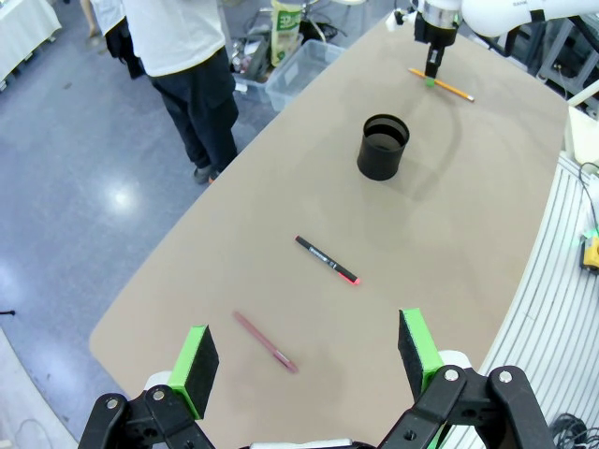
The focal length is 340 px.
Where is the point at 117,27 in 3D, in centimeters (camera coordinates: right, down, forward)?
(-122.4, -134.2, 170.7)

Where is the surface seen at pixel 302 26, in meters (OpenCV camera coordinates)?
(-0.003, -1.416, 2.056)

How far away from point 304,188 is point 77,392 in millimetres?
1654

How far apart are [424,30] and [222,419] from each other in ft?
2.754

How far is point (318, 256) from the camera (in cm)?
58.0

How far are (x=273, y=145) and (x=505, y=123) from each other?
553 mm

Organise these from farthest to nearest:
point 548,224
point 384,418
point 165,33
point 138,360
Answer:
point 165,33 → point 548,224 → point 138,360 → point 384,418

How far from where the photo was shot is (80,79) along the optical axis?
7.281ft

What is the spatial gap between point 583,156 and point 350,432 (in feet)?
3.808

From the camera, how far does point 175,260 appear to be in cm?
59.4

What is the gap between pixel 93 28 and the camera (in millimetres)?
2389

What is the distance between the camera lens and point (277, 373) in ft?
1.686

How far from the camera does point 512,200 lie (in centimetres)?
61.0

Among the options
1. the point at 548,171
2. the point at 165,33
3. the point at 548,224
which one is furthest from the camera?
the point at 165,33

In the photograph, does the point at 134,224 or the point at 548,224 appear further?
the point at 134,224

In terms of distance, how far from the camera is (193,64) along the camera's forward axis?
917 millimetres

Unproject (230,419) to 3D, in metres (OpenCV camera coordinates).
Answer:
(-0.118, 0.307, 0.486)

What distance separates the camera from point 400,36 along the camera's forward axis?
80.5 cm

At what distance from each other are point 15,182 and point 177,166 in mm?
1444

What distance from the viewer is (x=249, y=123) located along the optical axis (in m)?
1.851

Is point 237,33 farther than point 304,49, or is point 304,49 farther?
point 237,33

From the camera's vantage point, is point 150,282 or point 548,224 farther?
point 548,224

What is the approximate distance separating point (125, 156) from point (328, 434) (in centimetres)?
195.4
